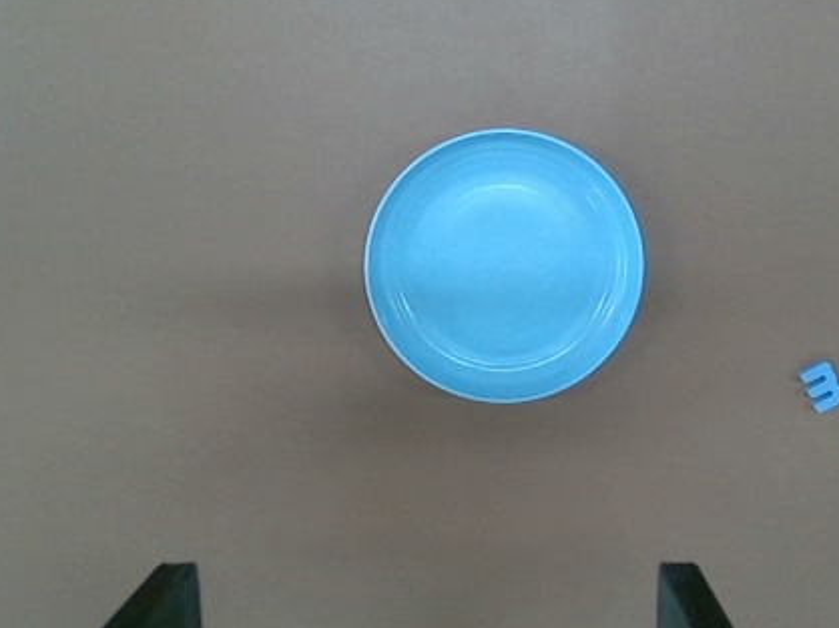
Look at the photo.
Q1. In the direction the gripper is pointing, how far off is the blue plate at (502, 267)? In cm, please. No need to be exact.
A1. 41

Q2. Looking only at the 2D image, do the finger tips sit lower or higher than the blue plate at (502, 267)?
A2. lower

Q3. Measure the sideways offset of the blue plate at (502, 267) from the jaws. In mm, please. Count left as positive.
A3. -26

